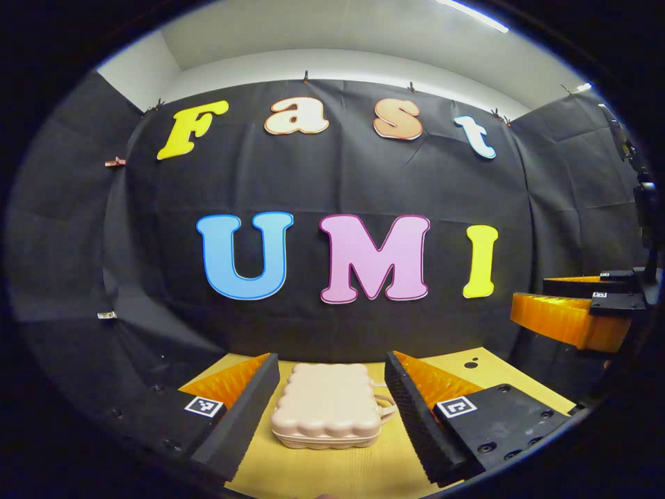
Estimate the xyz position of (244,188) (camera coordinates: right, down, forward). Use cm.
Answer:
(-28.2, -22.6, 65.3)

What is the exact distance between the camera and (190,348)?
0.71 m

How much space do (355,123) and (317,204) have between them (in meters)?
0.37

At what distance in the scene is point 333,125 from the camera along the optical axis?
0.66m

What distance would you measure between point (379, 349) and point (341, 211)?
580 mm

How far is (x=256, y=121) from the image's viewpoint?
65.2 centimetres

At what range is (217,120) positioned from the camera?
0.64 m

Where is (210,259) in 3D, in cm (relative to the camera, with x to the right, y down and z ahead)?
(-40.3, 3.6, 65.2)

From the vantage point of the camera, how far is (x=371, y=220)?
68.1cm

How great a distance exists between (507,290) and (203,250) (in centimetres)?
117.1

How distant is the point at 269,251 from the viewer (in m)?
0.66

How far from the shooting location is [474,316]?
70.8 cm

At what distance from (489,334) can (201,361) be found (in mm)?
1269

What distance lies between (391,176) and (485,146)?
537mm

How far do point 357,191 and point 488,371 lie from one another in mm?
856

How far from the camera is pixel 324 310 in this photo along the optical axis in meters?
0.69

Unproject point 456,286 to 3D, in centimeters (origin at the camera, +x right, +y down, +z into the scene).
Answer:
(43.9, 14.7, 69.0)

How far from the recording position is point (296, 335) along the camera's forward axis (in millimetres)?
724
